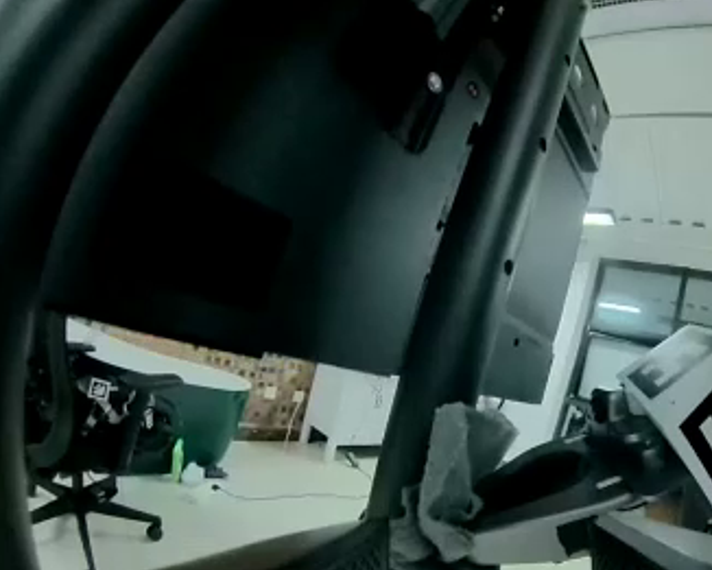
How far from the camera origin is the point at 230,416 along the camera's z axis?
2.008 metres

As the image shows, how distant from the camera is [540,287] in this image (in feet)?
1.556

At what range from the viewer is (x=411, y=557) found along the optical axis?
0.137 m

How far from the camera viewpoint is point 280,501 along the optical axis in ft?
5.657

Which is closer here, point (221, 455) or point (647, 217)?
point (221, 455)

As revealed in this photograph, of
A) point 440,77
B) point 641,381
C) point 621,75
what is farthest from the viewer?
point 621,75

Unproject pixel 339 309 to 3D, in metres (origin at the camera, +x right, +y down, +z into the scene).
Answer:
(-0.011, 0.016, 0.241)

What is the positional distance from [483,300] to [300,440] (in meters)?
2.954

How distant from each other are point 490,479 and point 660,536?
0.142 metres

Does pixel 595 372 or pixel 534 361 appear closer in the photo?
pixel 534 361

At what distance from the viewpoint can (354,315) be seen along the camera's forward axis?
0.249 meters

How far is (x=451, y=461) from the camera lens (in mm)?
143

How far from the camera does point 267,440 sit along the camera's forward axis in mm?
2620

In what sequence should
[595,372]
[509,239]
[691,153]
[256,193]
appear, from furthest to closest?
[595,372]
[691,153]
[256,193]
[509,239]

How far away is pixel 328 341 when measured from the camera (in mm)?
237

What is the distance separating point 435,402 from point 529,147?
171mm

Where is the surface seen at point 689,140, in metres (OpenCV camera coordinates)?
(2.034, -1.146, 1.444)

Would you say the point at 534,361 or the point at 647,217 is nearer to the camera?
the point at 534,361

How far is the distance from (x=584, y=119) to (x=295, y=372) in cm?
272.0

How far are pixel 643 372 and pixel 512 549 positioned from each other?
0.417ft

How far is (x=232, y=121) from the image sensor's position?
7.68 inches

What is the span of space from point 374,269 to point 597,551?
225 millimetres

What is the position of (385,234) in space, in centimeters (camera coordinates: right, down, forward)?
(2.1, -3.8, 26.1)
